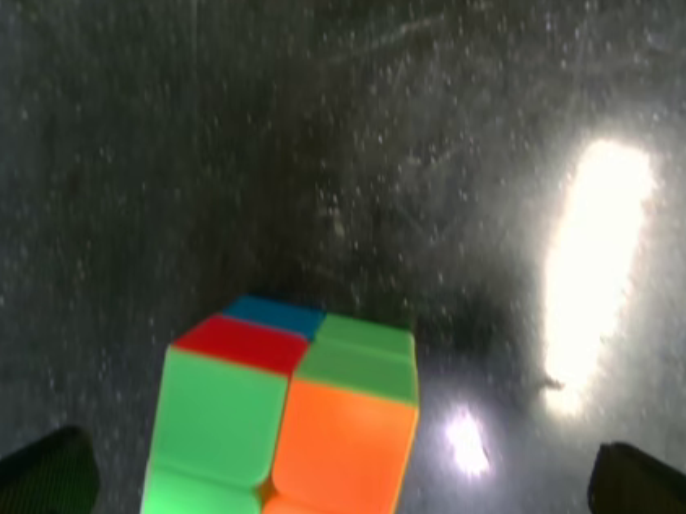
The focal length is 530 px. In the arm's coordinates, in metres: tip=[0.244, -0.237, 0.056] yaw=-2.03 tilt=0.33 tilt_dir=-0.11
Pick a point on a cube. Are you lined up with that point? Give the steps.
Cube: at (285, 441)
Going straight down, the gripper lands at: (356, 424)
Offset right in the picture: about -0.014 m
Offset up in the picture: about -0.005 m
Picture right, in the arm's axes = (cos(yaw), sin(yaw)) = (cos(-2.03), sin(-2.03)) = (-0.443, -0.896)
Picture up, in the arm's axes = (-sin(yaw), cos(yaw)) = (0.896, -0.443)
Move = offset right * picture right + offset up * picture up = -0.014 * (-0.443, -0.896) + (-0.005) * (0.896, -0.443) = (0.002, 0.015) m
New position = tip + move = (0.244, -0.237) + (0.002, 0.015) = (0.246, -0.222) m
Length of the move = sqrt(0.002^2 + 0.015^2) = 0.015 m
Lined up (within 0.02 m)? 0.015 < 0.02, so yes
